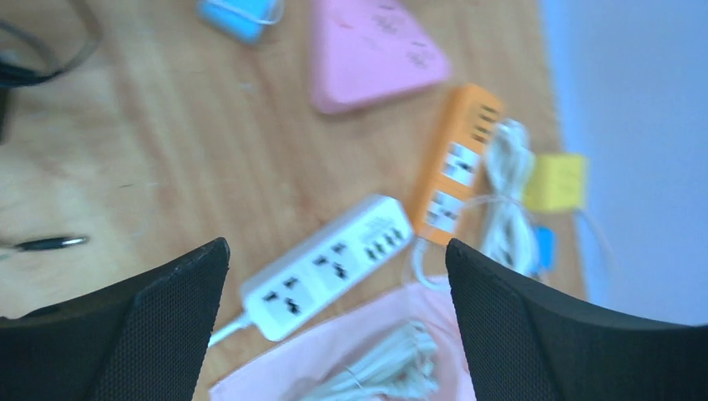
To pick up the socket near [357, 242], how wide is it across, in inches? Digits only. 2.2
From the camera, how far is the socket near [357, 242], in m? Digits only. 0.315
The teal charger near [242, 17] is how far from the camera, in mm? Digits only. 260
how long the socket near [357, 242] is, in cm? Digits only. 16.0
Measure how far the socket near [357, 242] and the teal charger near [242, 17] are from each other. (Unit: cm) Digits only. 19.9
